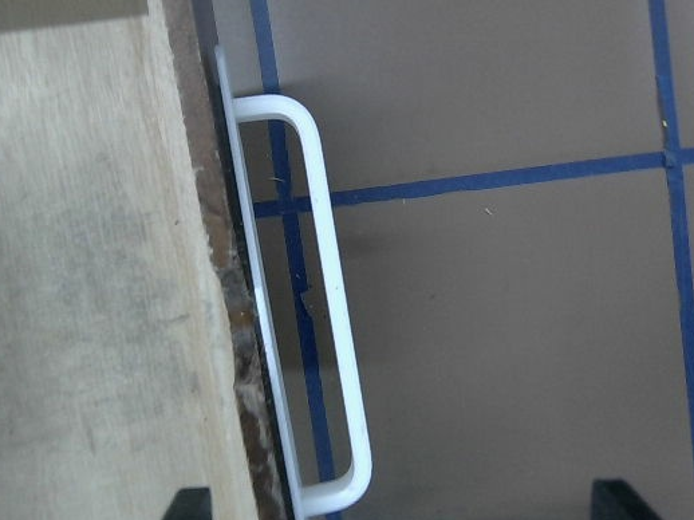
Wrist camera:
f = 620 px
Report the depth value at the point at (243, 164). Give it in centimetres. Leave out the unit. 23.5
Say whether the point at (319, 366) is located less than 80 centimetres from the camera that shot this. yep
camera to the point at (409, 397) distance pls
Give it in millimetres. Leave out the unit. 397
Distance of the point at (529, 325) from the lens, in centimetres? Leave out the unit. 39.3
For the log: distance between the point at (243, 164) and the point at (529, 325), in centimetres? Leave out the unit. 23.5
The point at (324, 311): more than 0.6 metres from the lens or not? nope
